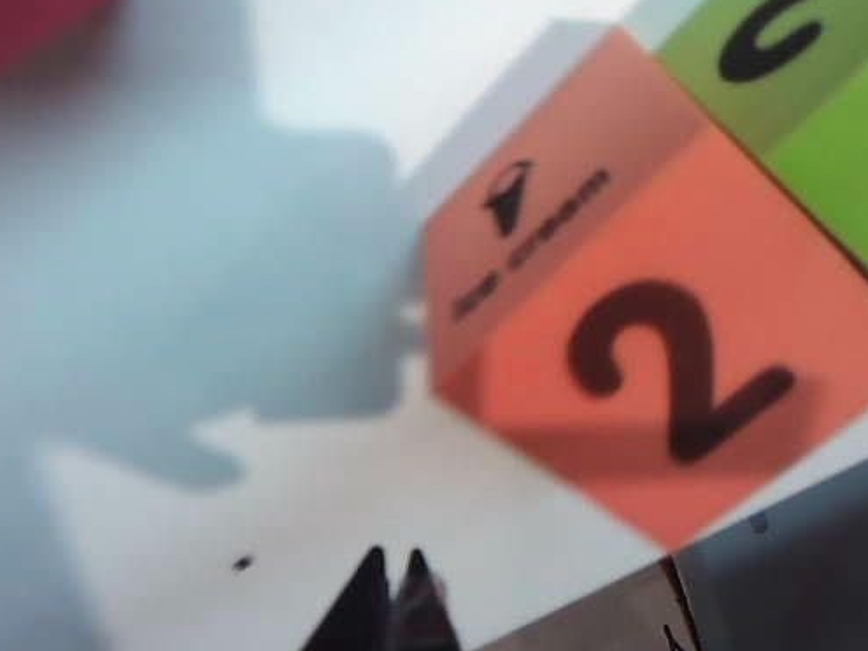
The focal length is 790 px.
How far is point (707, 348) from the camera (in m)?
0.11
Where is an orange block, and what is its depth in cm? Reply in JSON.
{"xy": [644, 316], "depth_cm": 10.3}
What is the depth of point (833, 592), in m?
0.41
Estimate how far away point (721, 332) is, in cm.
10.5
